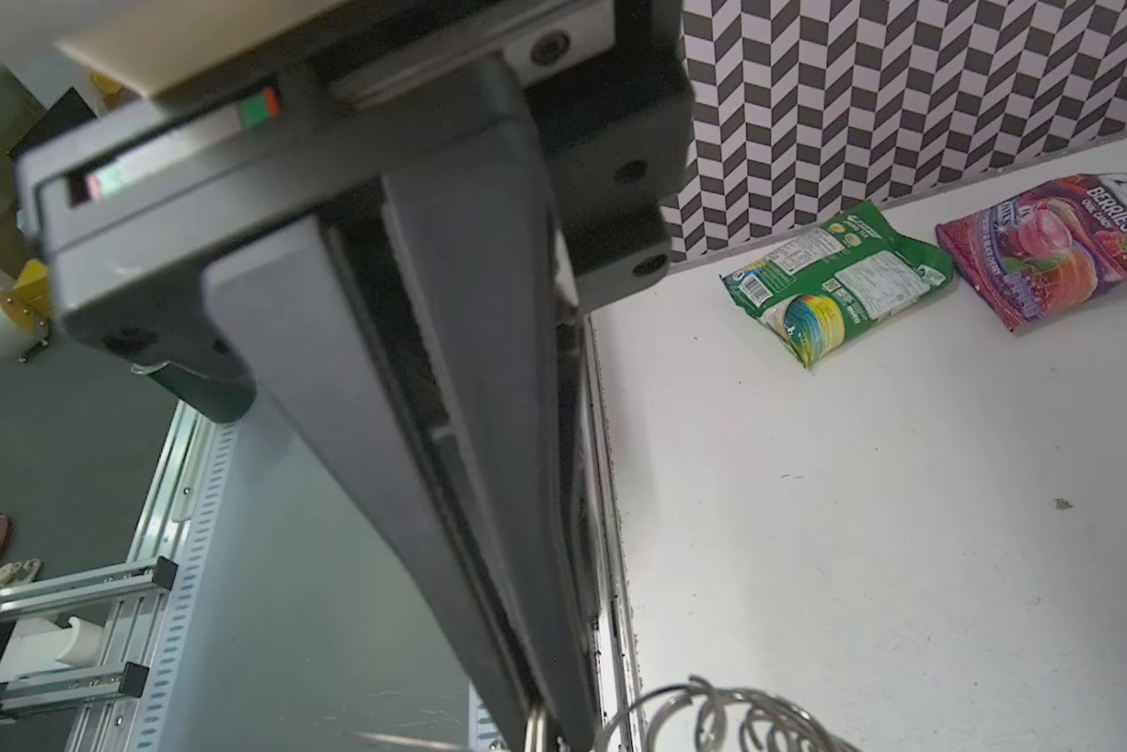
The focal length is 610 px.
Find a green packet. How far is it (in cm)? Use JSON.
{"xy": [833, 281], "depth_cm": 57.5}
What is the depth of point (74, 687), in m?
0.637
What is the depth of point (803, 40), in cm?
51.1
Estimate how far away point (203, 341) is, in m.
0.108
